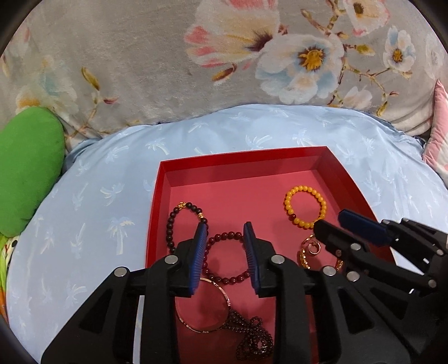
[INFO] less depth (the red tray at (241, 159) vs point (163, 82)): the red tray at (241, 159)
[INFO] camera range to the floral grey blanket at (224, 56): 26.5 cm
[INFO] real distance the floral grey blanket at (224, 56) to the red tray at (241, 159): 21.6 cm
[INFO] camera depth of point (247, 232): 10.9 cm
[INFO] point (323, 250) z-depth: 16.6 cm
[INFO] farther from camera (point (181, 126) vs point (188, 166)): point (181, 126)
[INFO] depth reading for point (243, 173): 23.8 cm
